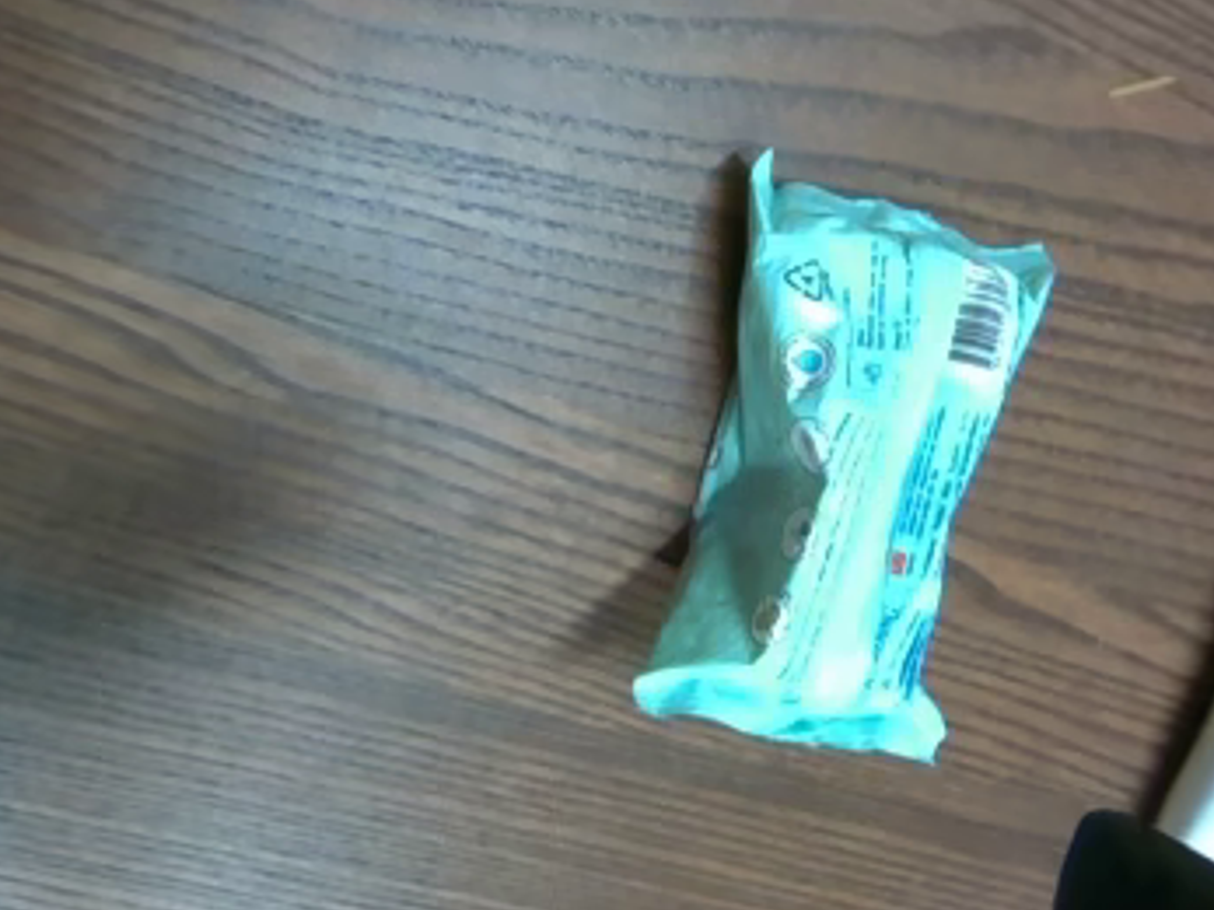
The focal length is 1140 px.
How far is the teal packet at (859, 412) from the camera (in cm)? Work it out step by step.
Physical size ≈ 12.2 cm
Edges: (784, 741), (905, 212)
Size in the image = √((905 - 784)² + (741 - 212)²) = 543 px
Distance = focal length × physical size / size in the image = 1140 × 12.2 / 543 = 25.6 cm
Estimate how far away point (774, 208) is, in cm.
25.2
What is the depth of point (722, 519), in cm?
26.2
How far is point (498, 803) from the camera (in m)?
0.277
